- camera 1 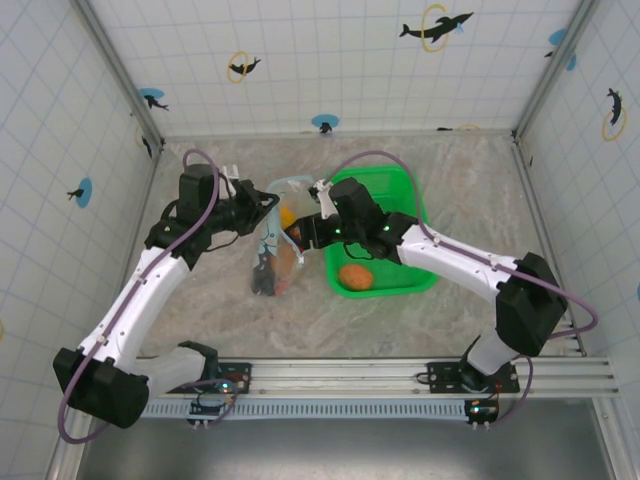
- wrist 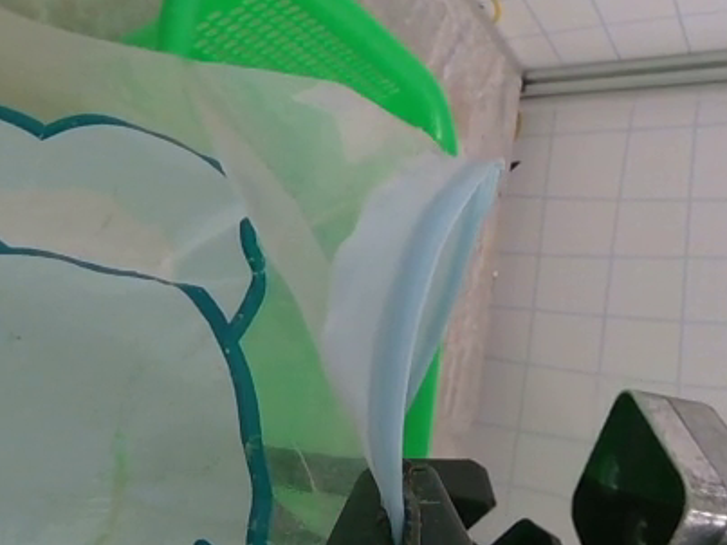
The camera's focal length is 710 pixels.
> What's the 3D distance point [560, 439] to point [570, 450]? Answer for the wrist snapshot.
17 millimetres.
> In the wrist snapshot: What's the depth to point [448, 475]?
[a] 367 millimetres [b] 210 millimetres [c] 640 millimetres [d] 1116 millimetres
[b] 210 millimetres
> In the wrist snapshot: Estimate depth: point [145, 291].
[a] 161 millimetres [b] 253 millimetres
[b] 253 millimetres
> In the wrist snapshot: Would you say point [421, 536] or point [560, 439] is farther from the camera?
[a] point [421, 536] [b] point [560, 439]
[b] point [560, 439]
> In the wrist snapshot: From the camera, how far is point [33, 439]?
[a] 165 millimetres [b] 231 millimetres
[b] 231 millimetres
